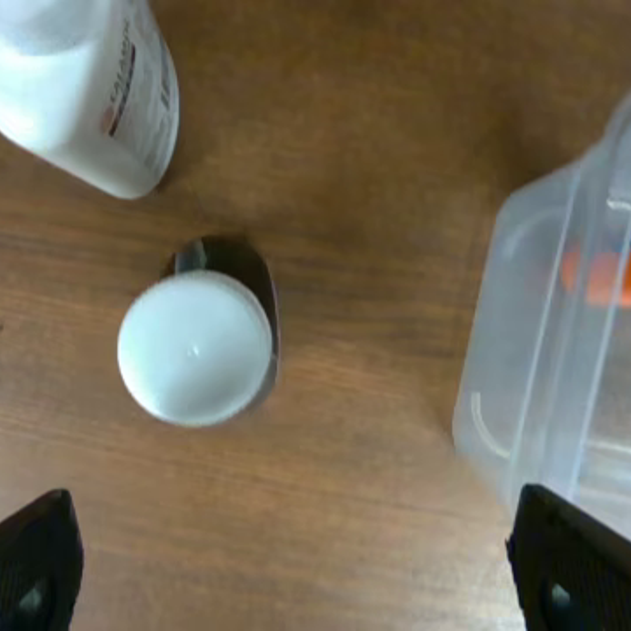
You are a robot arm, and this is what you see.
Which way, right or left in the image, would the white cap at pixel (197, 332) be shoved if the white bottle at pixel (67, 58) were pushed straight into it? right
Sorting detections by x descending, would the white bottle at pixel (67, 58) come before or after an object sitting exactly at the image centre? after
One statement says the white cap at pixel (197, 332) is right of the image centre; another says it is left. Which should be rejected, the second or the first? the first
